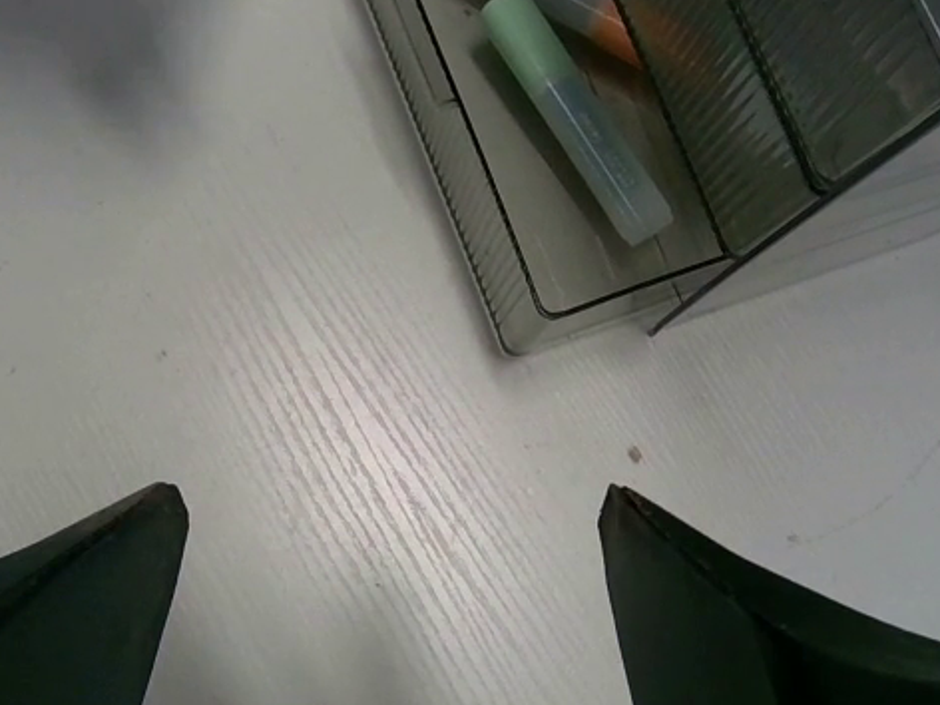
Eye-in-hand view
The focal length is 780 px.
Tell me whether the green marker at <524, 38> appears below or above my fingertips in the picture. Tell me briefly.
The green marker at <524, 38> appears above the fingertips in the picture.
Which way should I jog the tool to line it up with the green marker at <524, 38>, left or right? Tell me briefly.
To line up with the green marker at <524, 38>, the gripper must shift right.
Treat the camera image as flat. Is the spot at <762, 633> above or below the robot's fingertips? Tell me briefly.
The spot at <762, 633> appears below the robot's fingertips in the camera image.
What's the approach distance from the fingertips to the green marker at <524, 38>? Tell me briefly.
The approach-axis offset between the TCP and the green marker at <524, 38> is 239 mm.
